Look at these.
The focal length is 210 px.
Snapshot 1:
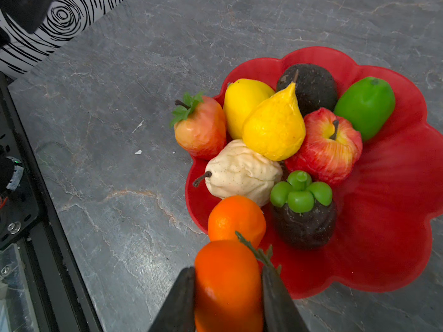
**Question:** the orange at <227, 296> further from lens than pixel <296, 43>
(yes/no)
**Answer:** No

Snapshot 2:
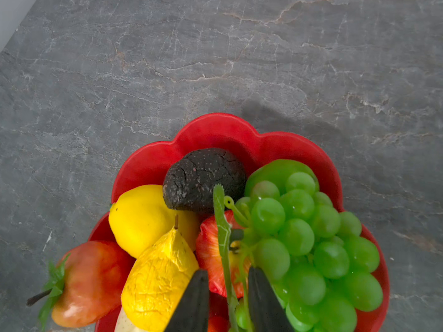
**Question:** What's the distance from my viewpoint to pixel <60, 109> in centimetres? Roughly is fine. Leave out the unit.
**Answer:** 34

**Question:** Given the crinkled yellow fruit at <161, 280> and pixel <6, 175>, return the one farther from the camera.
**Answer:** pixel <6, 175>

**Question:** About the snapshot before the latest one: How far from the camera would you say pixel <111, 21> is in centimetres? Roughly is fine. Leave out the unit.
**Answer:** 47

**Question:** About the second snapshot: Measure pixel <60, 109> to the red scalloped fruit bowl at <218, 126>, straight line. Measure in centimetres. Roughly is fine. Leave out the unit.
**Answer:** 29

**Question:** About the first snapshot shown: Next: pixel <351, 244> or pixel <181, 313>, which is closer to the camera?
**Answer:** pixel <181, 313>

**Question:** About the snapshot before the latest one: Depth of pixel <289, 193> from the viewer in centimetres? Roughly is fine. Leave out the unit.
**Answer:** 18

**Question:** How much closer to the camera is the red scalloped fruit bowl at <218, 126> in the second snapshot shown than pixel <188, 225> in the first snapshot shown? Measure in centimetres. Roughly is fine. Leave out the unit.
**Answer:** 5

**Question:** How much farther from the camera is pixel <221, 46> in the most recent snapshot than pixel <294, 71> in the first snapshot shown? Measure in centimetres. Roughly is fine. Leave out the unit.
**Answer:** 7

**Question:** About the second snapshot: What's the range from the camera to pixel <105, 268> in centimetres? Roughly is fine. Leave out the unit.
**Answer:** 18

